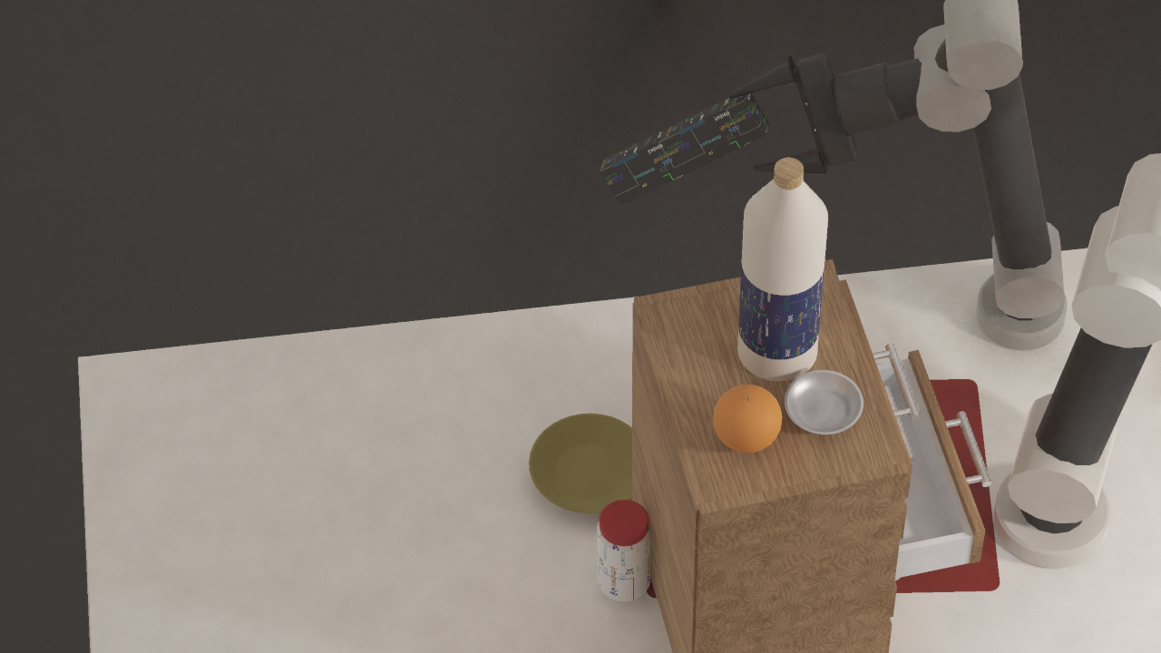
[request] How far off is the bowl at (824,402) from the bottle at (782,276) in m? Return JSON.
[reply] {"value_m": 0.19}
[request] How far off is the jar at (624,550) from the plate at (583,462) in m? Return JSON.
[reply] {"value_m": 0.24}
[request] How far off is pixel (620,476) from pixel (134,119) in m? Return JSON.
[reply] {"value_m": 1.66}
